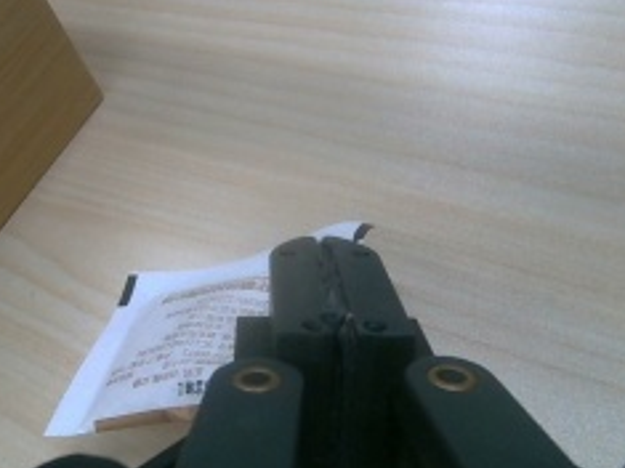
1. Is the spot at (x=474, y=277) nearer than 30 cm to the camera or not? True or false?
True
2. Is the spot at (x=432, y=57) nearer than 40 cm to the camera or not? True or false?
True
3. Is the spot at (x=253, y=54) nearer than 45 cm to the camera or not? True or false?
True
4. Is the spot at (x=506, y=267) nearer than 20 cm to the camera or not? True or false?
True
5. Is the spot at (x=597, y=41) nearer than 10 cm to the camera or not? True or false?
False
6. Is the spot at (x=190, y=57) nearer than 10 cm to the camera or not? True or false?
False
